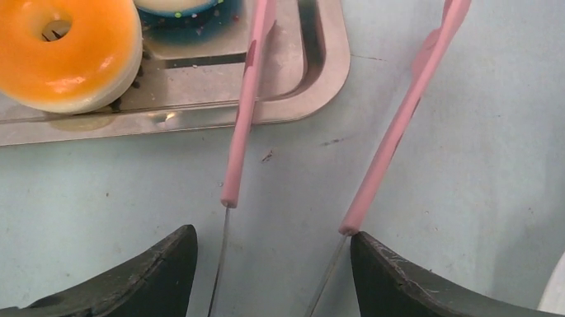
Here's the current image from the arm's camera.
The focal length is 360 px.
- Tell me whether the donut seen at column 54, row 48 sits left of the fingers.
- yes
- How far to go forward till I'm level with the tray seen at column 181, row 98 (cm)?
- 6.6cm
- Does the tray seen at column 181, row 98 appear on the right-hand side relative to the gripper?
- no
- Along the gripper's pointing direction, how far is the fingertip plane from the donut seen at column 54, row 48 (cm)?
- 5.8cm
